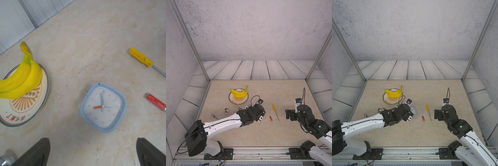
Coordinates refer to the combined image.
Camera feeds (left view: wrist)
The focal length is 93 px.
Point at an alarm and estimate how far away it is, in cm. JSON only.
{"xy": [103, 107], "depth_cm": 20.9}
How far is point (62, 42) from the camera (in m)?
0.332
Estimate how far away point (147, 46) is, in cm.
25.8
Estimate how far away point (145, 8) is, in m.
0.297
